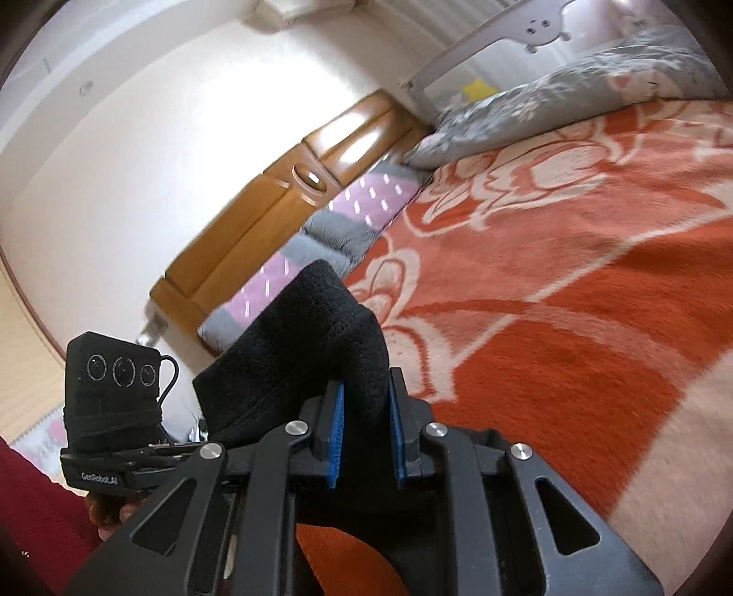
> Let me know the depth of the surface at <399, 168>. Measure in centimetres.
Approximately 123.1 cm.
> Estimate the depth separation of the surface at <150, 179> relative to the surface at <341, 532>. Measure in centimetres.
Approximately 69.4 cm.
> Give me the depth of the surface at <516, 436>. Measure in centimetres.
Approximately 21.9 cm.
